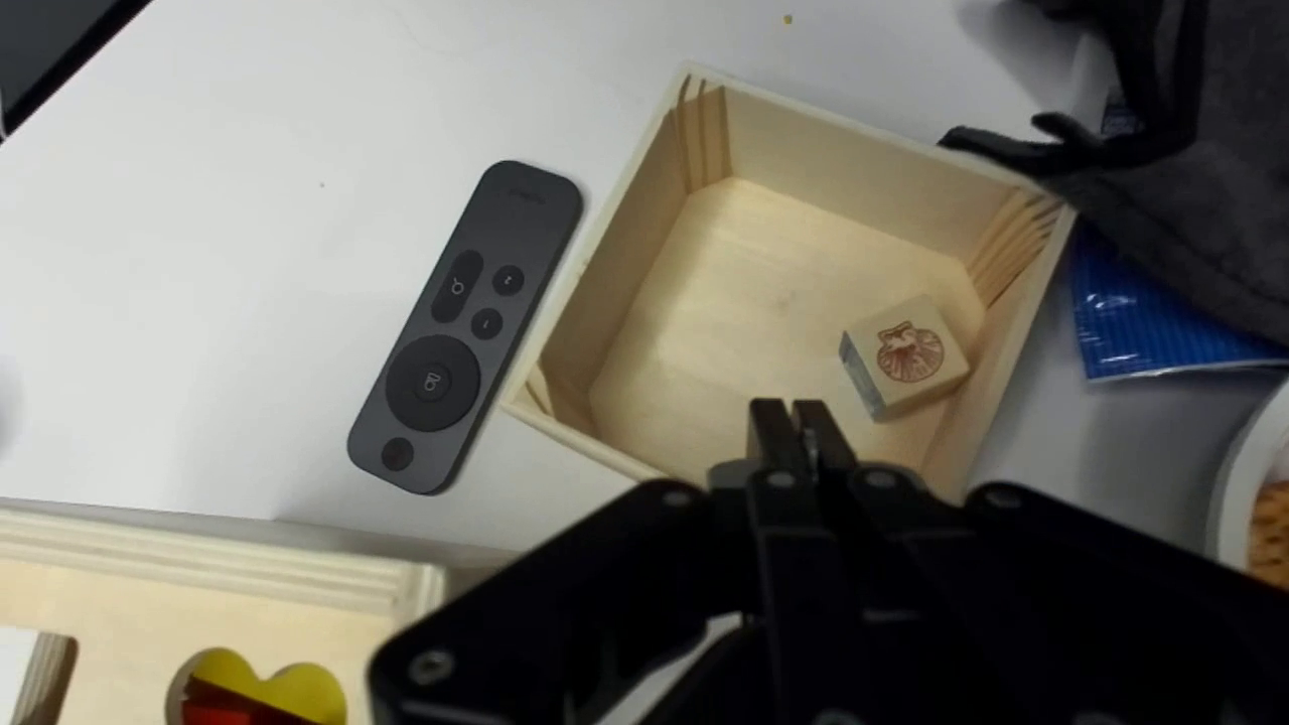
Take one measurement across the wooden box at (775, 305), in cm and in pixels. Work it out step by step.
Actual size ≈ 13.0 cm
Edges: (591, 229), (999, 398)
Apparent size = √((999 − 591)² + (398 − 229)²) = 442 px
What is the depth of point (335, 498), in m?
0.29
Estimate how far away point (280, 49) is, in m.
0.35
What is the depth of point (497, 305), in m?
0.29
